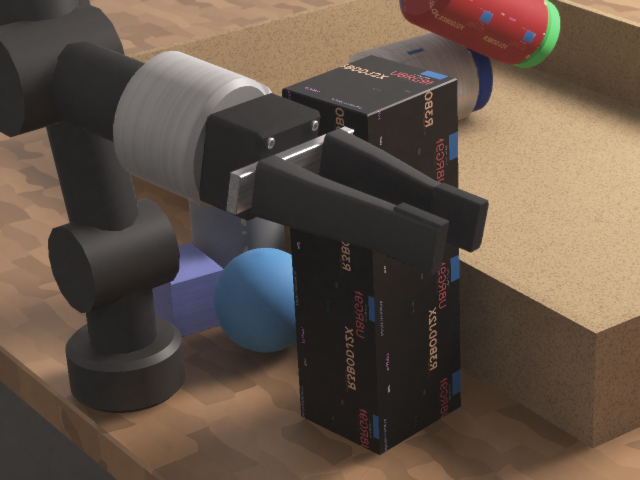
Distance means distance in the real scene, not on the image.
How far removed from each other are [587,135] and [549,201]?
13.8cm

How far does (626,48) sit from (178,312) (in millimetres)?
527

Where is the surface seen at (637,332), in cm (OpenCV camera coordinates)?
(17.9, 5.2, 92.9)

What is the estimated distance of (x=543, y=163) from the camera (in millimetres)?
1312

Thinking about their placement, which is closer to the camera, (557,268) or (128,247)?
(128,247)

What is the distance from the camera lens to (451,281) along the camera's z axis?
946 millimetres

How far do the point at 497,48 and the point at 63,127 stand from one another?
0.48 meters

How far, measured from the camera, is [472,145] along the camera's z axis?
135.3 centimetres

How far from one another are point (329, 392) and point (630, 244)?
0.32 metres

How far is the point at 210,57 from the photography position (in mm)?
1418

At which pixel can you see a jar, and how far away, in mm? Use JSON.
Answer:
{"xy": [491, 26], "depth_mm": 1306}

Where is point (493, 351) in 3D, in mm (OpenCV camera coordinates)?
(105, 68, 997)

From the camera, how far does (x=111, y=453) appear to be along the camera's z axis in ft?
3.22

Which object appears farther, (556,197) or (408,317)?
(556,197)

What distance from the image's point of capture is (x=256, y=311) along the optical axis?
1021 millimetres

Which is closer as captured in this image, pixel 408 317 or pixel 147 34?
pixel 408 317

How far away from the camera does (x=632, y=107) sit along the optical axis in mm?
1414

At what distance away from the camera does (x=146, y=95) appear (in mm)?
765

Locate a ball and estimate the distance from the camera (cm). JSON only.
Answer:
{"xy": [257, 300], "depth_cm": 102.1}
